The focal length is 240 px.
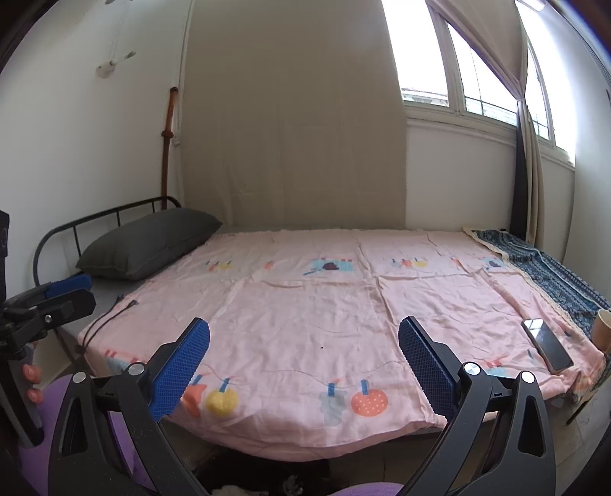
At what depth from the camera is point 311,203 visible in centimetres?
110.2

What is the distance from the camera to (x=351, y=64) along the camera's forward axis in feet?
2.634

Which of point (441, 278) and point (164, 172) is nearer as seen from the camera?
point (441, 278)

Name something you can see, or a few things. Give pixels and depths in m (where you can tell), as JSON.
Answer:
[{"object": "bed", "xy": [254, 318], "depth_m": 0.440}, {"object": "bright window", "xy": [481, 69]}, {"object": "pink printed sheet", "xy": [325, 305], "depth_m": 0.471}, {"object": "grey pillow", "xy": [149, 244], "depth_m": 0.636}]

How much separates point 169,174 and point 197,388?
1250mm

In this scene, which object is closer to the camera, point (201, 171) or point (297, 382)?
point (297, 382)

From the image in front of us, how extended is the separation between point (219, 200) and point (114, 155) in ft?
2.065

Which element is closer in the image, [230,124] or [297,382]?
[297,382]

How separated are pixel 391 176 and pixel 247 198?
0.715 m

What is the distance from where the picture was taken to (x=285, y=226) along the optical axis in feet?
3.792

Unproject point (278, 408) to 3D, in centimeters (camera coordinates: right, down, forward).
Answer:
(-2.7, 18.8, 24.2)

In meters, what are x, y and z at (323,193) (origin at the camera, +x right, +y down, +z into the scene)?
(0.108, -0.286, 1.072)

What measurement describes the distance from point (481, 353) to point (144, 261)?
2.776 ft

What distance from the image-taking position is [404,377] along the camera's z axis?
0.265 m

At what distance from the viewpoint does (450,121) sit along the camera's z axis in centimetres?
82.3

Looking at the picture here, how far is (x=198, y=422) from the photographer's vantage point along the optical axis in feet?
0.794

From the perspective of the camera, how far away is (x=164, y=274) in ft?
2.119

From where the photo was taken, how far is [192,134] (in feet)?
3.552
